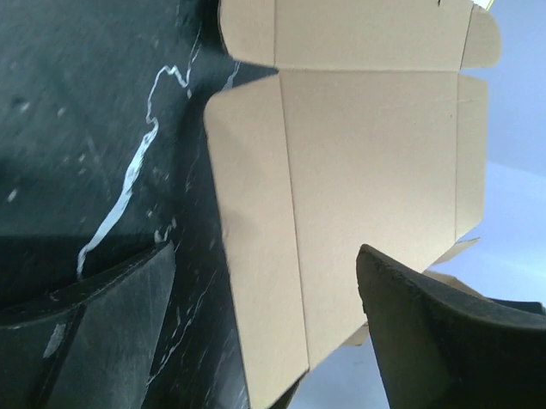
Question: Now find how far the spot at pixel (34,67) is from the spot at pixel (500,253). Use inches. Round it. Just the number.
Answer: 38

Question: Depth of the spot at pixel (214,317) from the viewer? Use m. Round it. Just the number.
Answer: 0.25

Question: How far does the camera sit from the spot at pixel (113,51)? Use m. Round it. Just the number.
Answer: 0.09

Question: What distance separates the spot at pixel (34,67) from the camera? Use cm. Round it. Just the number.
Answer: 7

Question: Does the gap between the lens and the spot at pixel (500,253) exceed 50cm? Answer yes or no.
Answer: Yes.

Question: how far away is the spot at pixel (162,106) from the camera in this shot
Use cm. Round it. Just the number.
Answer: 12

